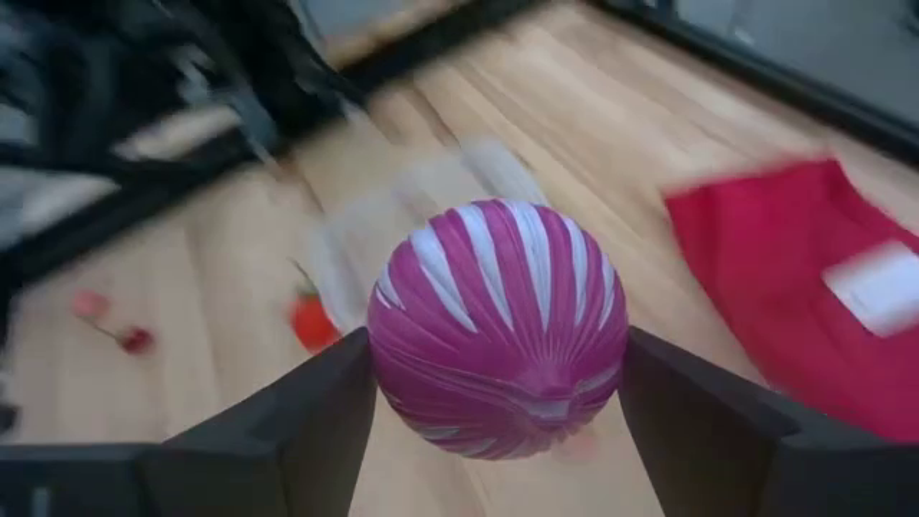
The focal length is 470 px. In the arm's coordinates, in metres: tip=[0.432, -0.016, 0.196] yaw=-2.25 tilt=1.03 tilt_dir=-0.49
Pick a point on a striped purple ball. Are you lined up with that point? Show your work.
Striped purple ball: at (498, 329)
Spot straight below the gripper: (499, 341)
Gap right in the picture ≈ 0.005 m
Gap up in the picture ≈ -0.010 m, ignoring height (the point only appears above the landing spot because of the viewpoint)
Picture right, in the arm's axes = (cos(yaw), sin(yaw)) = (cos(-2.25), sin(-2.25)) = (-0.628, -0.778)
Picture up, in the arm's axes = (-sin(yaw), cos(yaw)) = (0.778, -0.628)
Move = gap right · picture right + gap up · picture up = 0.005 · (-0.628, -0.778) + (-0.010) · (0.778, -0.628) = (-0.011, 0.002) m
New position = tip + move = (0.432, -0.016) + (-0.011, 0.002) = (0.421, -0.014) m
Distance to move = √((-0.011)² + 0.002²) = 0.011 m
Lined up (within 0.02 m)? 0.011 < 0.02, so yes
